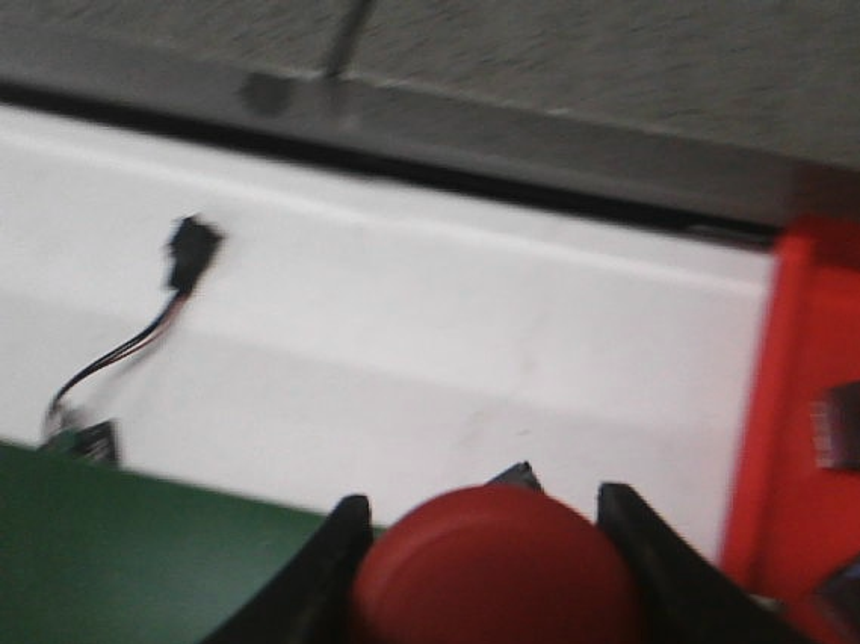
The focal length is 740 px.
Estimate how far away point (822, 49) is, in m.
0.306
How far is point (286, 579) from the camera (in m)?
0.087
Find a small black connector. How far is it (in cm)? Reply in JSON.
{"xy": [197, 241], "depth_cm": 39.1}
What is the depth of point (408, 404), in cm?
36.8
